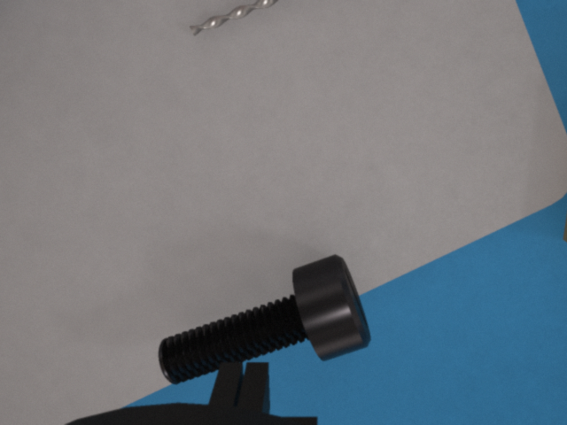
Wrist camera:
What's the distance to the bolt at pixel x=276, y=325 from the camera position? 14.5 cm
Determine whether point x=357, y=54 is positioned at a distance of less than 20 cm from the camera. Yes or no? yes
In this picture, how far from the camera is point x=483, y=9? 13.5 cm
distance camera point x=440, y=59 13.9 cm
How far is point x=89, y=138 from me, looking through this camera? 15.4 cm
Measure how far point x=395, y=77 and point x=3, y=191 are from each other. 13.3 cm
